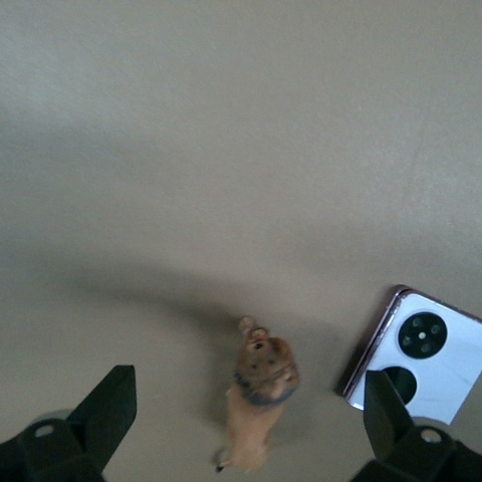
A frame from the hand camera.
Prompt: To widen the gap between the phone and the lion statue by moving only the phone, should it be shoved right or left in the image?
Response: Right.

Prompt: In standard image pixel coordinates, would the check x(the phone) < x(the lion statue) pass?
Response: No.

